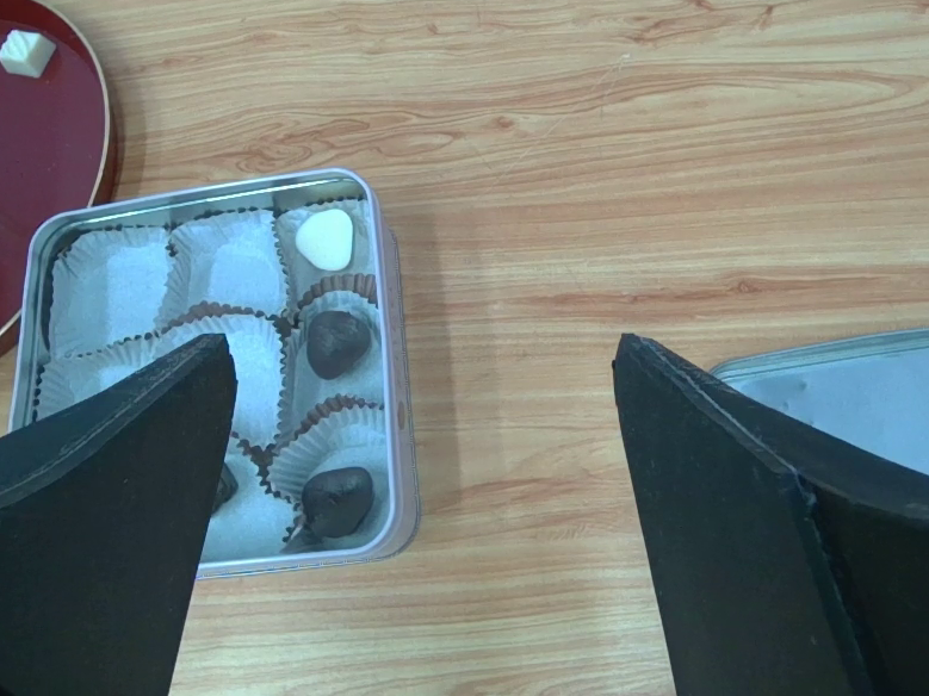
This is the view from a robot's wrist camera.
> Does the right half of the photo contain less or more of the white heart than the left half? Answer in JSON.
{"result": "less"}
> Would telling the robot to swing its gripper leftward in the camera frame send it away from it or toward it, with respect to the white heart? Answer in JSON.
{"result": "toward it"}
